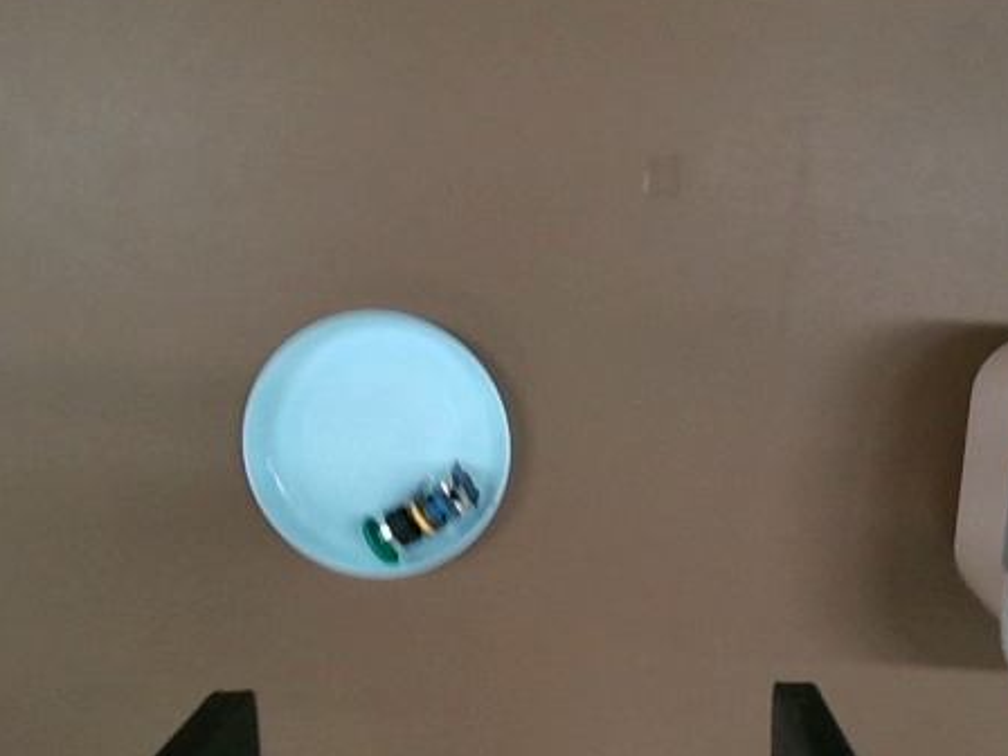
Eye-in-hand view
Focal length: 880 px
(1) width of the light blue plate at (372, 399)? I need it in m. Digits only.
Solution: 0.186
